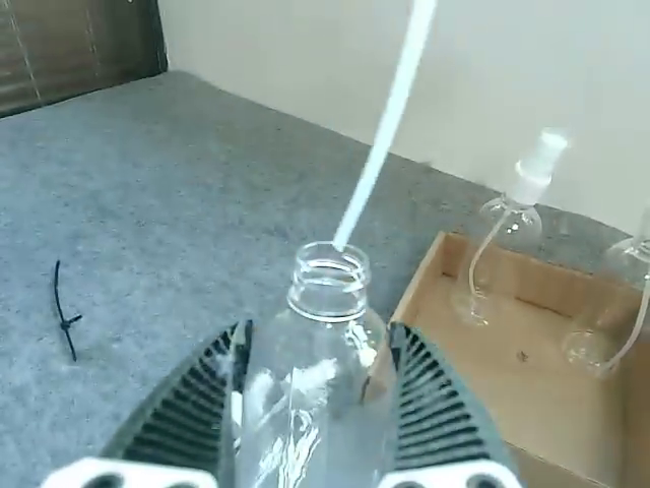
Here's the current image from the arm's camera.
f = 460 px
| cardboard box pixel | (457, 337) |
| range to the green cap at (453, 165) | Not in the image. |
